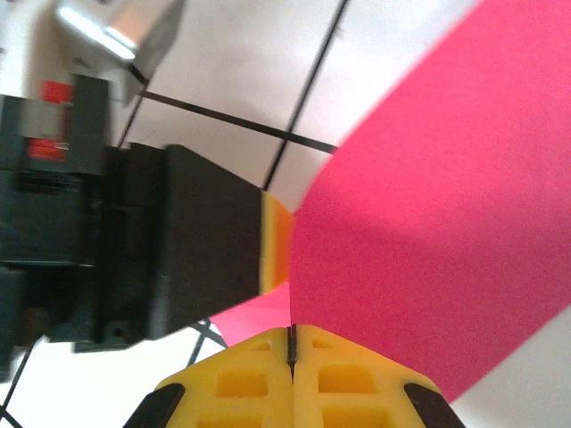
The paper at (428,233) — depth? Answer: 13.7 cm
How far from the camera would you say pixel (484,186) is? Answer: 13.2 cm
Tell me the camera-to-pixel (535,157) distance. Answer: 12.8 cm
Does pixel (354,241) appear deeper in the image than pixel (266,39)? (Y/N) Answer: N
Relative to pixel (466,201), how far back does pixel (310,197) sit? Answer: 2.4 cm
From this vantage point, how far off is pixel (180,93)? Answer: 19.7 cm
